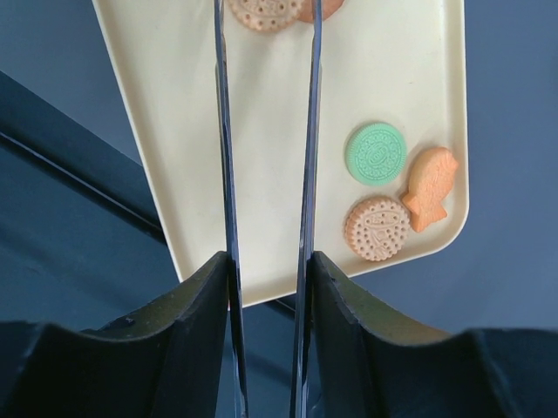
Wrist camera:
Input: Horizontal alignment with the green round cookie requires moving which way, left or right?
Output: right
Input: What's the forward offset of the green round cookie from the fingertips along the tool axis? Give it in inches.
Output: 4 inches
